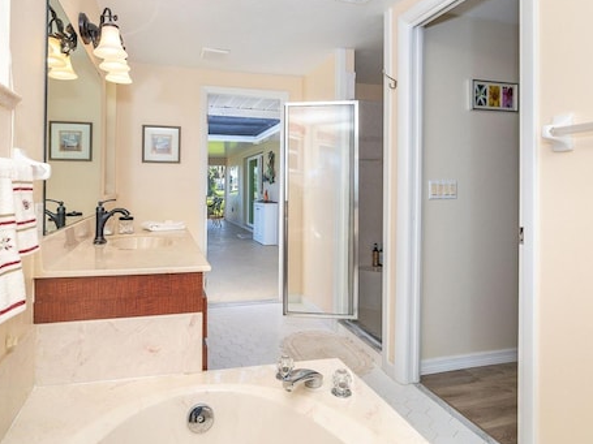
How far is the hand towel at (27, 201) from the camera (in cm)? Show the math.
Edges: (20, 159), (28, 255)
Real span ≈ 23.6 cm
Apparent span = √((28 - 20)² + (255 - 159)²) = 96 px
Focal length ≈ 360 px
Depth = focal length · real span / apparent span = 360 · 23.6 / 96 = 88.5 cm
